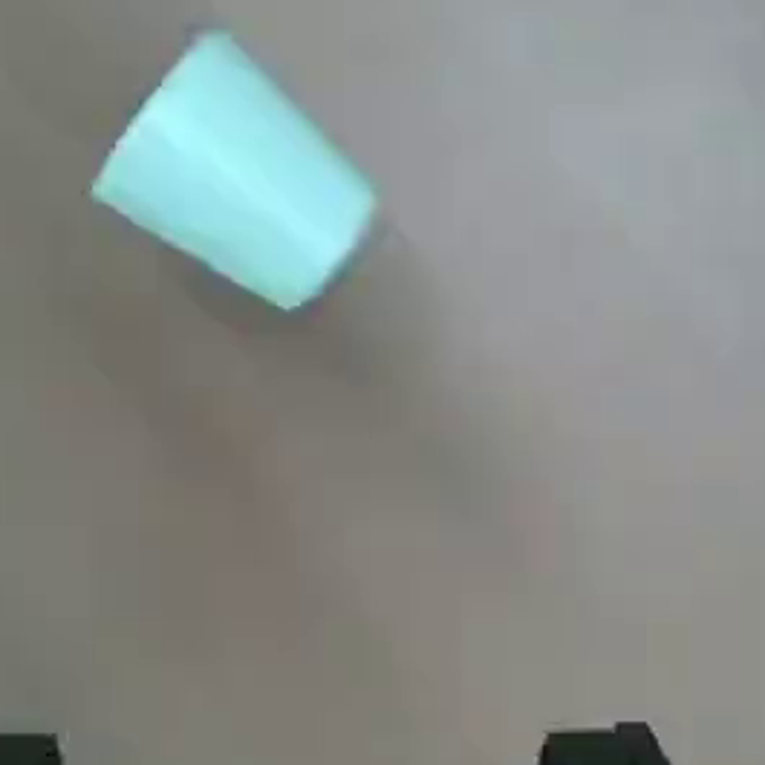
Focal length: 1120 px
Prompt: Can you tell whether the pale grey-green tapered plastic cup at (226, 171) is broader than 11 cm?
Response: Nope.

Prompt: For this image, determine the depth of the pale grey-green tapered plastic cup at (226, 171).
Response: About 37.3 cm.

